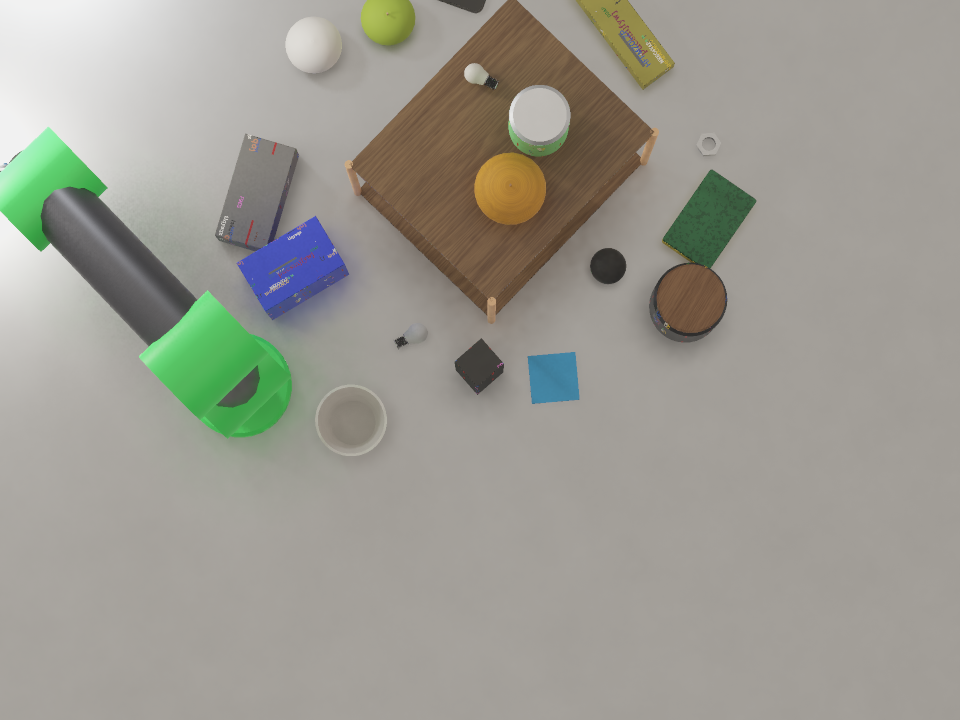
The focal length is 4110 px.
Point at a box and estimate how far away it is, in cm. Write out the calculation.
Location: (257, 193)
Endpoints: (241, 246), (272, 142)
Size in the image = √((272 − 241)² + (246 − 142)²) = 109 px
Actual size ≈ 12.7 cm
Distance from the camera = focal length × actual size ÷ size in the image = 4110 × 12.7 ÷ 109 = 478.9 cm
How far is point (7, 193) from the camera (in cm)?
442.5
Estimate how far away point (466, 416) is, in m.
4.855
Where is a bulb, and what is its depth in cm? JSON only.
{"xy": [412, 335], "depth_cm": 483.8}
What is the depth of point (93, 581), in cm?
484.5
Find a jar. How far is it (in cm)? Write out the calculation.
Location: (688, 302)
Endpoints: (659, 331), (715, 274)
Size in the image = √((715 − 659)² + (331 − 274)²) = 80 px
Actual size ≈ 9.7 cm
Distance from the camera = focal length × actual size ÷ size in the image = 4110 × 9.7 ÷ 80 = 498.3 cm
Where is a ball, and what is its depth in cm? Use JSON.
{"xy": [608, 266], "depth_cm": 482.1}
